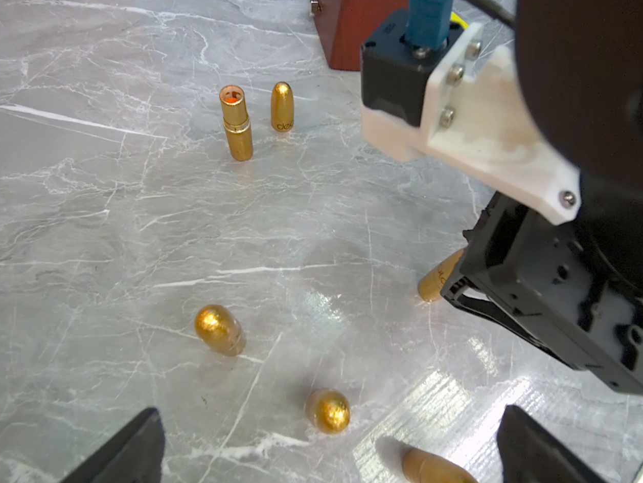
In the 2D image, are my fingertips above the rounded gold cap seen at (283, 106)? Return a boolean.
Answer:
false
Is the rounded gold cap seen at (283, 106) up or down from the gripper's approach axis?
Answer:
up
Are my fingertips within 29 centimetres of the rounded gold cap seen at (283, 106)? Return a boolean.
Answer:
true
